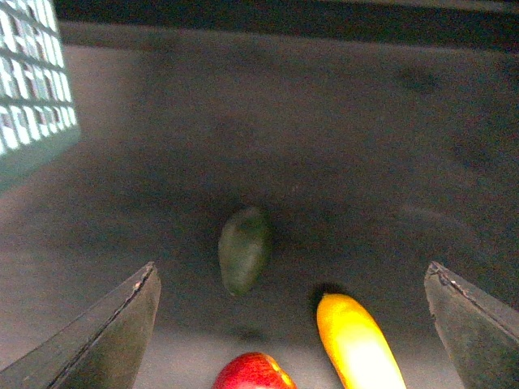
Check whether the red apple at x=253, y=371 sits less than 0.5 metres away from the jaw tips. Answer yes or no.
yes
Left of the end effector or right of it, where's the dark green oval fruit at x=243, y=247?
left
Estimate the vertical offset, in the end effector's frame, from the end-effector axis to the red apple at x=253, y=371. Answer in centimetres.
down 19.4
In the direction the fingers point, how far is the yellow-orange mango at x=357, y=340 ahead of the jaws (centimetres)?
10.1
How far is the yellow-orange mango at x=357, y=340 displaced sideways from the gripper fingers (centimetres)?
right 7.5
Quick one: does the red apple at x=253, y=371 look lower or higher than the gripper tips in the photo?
lower
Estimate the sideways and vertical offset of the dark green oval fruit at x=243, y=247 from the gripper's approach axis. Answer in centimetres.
left 2.5 and down 13.8
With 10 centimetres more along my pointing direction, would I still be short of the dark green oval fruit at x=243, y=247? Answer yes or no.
yes
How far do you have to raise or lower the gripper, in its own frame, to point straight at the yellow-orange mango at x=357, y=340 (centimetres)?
down 17.3
